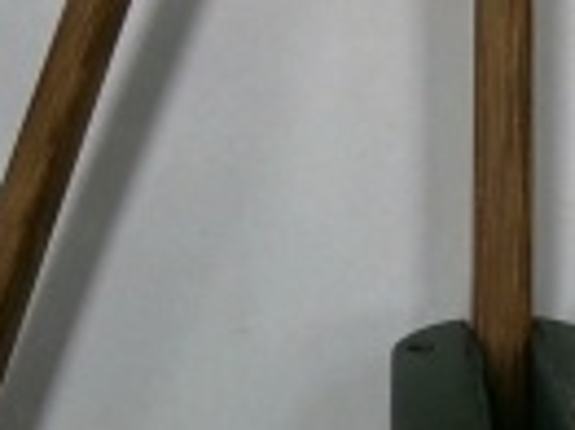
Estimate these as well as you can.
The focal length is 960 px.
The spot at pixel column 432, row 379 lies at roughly 0.086 meters from the camera.
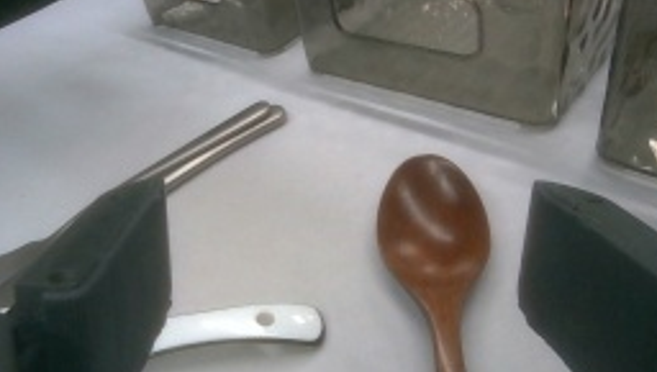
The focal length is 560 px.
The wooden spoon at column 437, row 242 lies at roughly 0.203 meters from the camera.
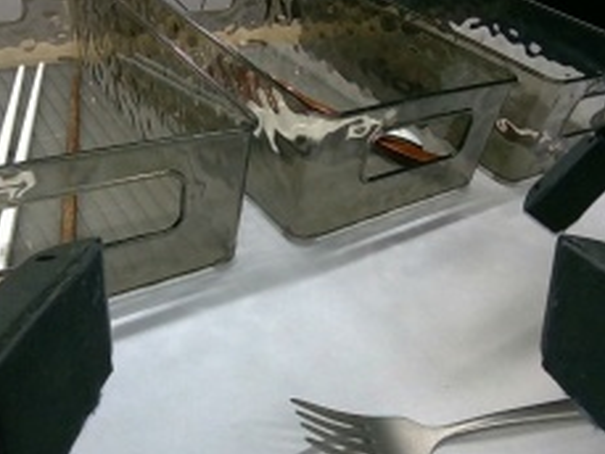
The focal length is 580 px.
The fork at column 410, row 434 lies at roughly 0.223 meters from the camera.
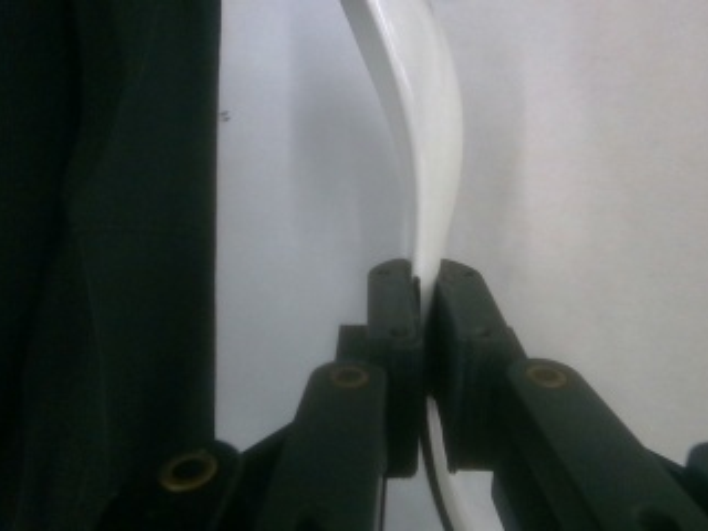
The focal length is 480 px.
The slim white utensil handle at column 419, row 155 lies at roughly 0.088 meters from the camera.
